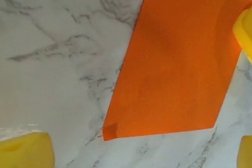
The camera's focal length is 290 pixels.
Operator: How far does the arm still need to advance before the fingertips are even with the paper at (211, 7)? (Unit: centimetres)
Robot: 7.9
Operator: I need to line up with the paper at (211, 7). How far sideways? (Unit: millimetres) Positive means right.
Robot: +34
